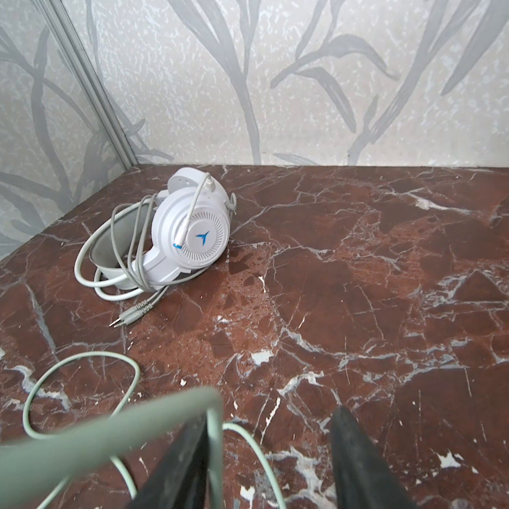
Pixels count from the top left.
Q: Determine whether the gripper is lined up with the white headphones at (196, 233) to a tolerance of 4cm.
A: Nope
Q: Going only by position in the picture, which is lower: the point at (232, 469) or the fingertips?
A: The point at (232, 469)
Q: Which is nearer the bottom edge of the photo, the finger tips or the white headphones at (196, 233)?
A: The finger tips
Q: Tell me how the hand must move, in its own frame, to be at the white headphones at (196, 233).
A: Left 7.9cm, then down 4.2cm, then forward 25.1cm
